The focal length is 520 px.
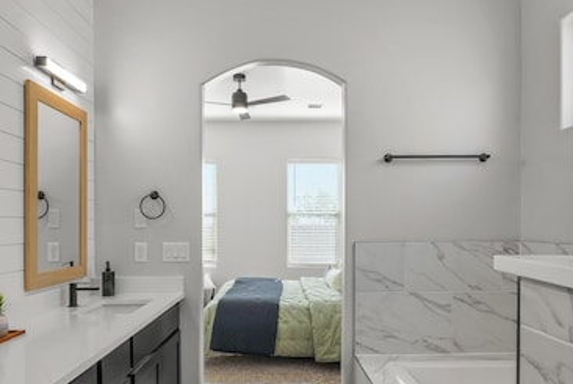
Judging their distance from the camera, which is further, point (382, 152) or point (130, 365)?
point (382, 152)

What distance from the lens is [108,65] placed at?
10.3 ft

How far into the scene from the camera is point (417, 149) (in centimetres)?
318

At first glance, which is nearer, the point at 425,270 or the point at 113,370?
the point at 113,370

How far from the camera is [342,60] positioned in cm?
319

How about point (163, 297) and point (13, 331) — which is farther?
point (163, 297)

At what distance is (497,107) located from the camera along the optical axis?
3210 mm

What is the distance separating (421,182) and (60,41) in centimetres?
216

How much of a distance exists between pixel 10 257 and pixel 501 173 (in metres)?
2.70

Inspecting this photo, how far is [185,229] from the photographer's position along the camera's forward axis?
3.11m

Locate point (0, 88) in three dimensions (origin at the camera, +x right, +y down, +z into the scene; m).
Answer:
(-1.15, -0.41, 2.08)

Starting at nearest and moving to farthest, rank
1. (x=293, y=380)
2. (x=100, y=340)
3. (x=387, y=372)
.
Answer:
(x=100, y=340) < (x=387, y=372) < (x=293, y=380)

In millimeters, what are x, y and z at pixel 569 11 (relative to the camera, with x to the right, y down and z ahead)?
(1445, -917, 2740)

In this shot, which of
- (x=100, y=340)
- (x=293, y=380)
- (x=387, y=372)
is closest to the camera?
(x=100, y=340)

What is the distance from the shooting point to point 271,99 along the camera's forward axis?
5458 millimetres

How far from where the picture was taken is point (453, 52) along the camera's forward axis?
3.22m

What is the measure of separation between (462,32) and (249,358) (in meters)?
3.29

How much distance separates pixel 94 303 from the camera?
2780mm

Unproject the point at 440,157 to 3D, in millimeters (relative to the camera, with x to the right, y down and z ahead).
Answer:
(925, -203, 3158)

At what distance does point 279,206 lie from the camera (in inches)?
296

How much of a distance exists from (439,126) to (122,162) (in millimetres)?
1924

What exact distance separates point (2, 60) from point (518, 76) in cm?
278

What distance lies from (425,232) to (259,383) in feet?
6.19
